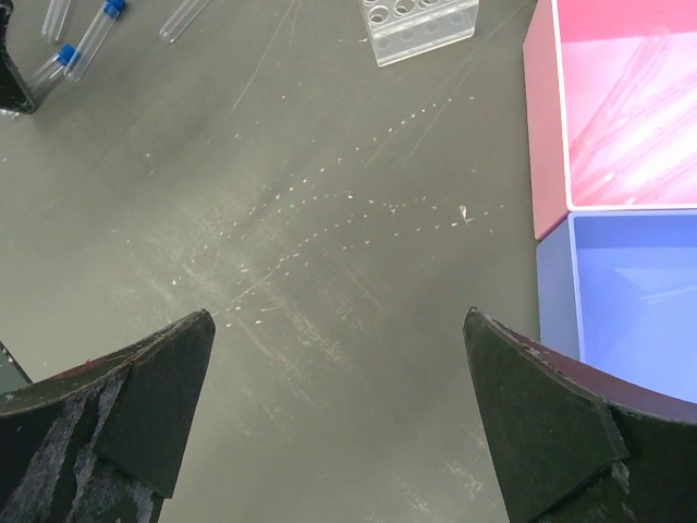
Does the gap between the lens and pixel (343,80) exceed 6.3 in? yes
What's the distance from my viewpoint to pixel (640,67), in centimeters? 28.9 cm
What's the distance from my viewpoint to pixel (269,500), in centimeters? 28.3 cm
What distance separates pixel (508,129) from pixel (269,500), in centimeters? 30.4 cm
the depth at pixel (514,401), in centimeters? 10.7 cm
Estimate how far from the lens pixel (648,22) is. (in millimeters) 280 mm
